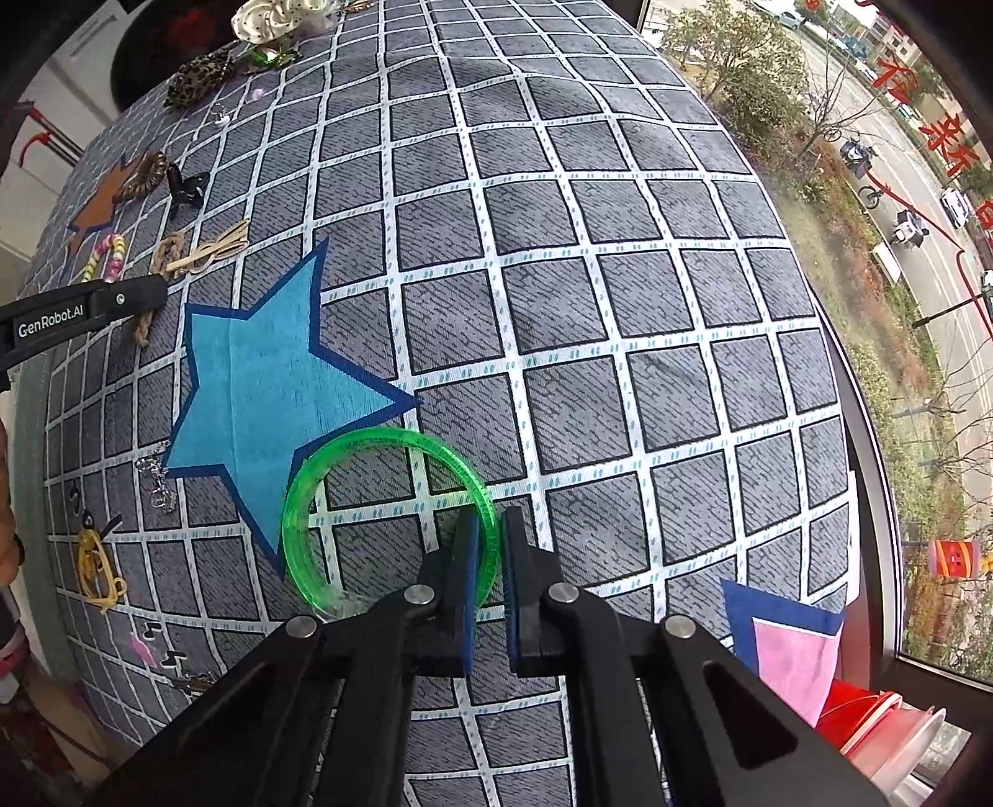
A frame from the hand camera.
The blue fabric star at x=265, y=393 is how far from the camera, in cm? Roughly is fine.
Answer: 14 centimeters
